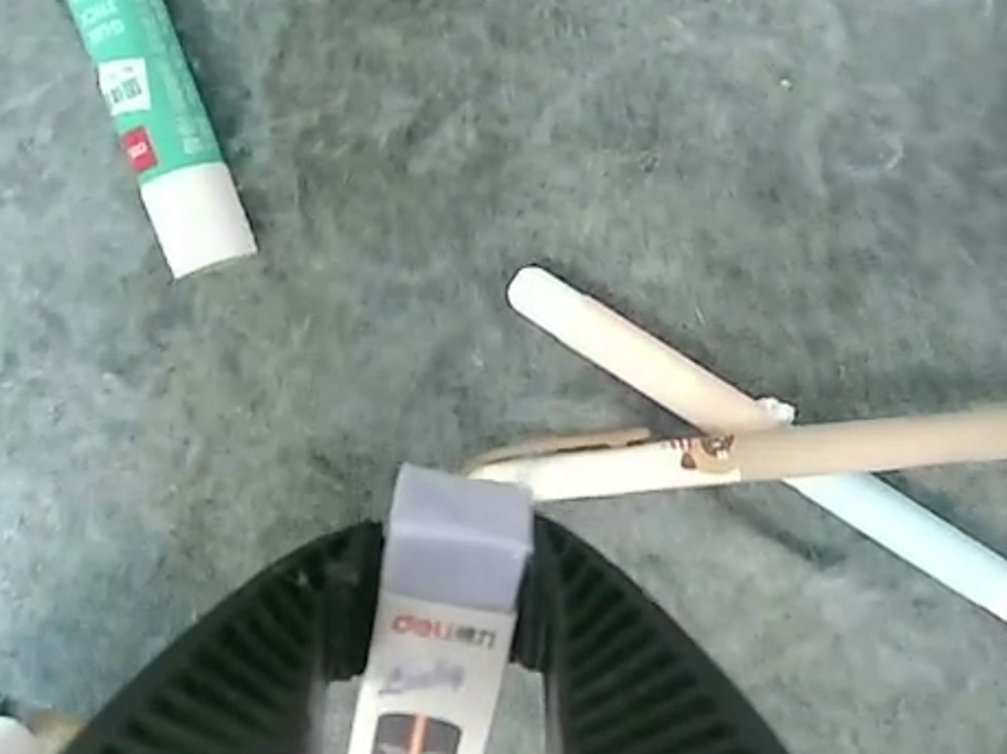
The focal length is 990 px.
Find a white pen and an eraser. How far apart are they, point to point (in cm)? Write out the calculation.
White pen: pixel (638, 355), depth: about 22.1 cm
Eraser: pixel (429, 700), depth: about 12.7 cm
Difference across the image: about 6.2 cm
Depth difference = 22.1 - 12.7 = 9.4 cm
Distance = sqrt(difference across the image^2 + depth difference^2) = sqrt(6.2^2 + 9.4^2) = 11.3 cm
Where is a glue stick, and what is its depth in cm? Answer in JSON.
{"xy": [144, 84], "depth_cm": 21.4}
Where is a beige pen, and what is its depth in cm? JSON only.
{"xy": [880, 445], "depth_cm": 21.8}
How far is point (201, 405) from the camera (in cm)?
24.2
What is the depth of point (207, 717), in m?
0.09
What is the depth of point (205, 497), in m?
0.25
